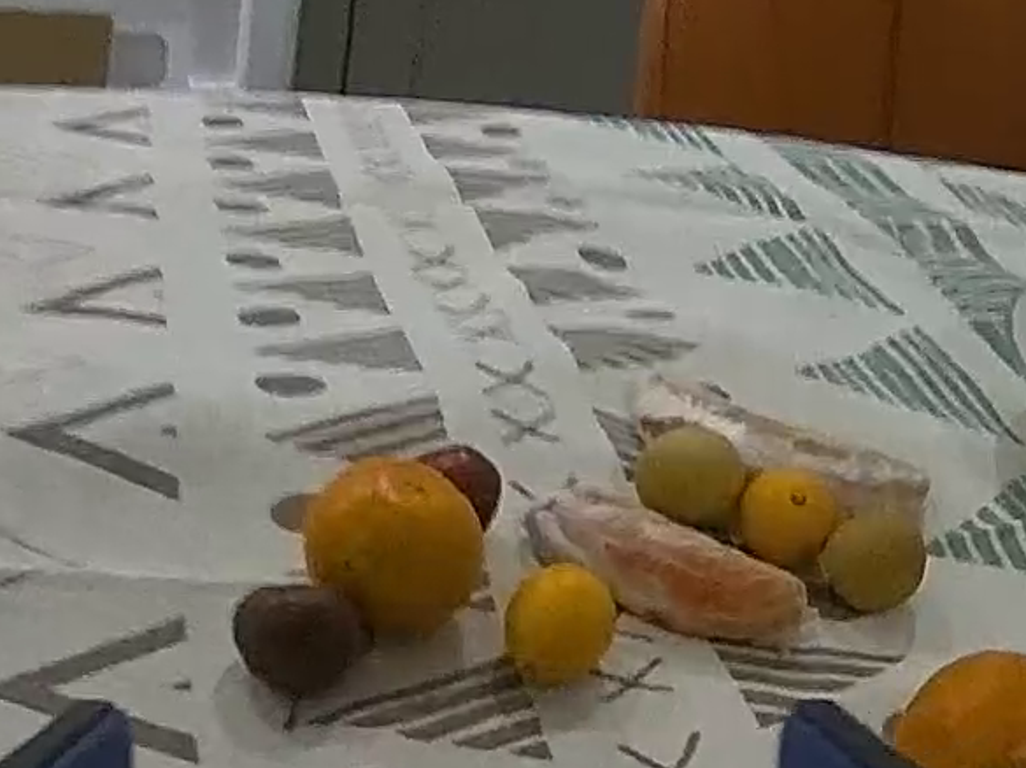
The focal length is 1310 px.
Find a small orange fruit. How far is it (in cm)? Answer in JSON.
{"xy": [986, 716], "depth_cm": 23.9}
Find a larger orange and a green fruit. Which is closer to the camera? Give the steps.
Larger orange: at (391, 535), depth ≈ 27.4 cm
Green fruit: at (695, 479), depth ≈ 33.0 cm
Compare the depths: 27.4 < 33.0
Closer to the camera: larger orange
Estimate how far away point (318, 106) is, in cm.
59.1
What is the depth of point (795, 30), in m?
0.852
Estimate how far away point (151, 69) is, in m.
1.730
